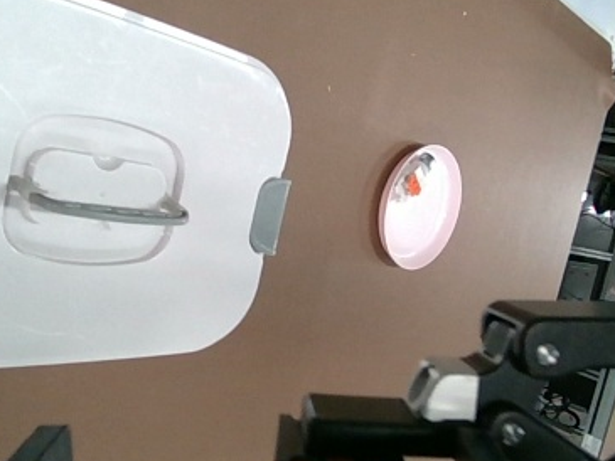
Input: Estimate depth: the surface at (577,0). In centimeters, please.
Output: about 115.6 cm
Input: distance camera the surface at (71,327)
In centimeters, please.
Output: about 44.0 cm
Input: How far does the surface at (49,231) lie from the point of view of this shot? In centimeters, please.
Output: about 41.1 cm
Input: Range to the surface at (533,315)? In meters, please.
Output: about 0.161 m
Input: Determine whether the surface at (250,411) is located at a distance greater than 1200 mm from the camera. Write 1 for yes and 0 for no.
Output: 0
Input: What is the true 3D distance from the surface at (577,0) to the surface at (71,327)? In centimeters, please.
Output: about 107.3 cm
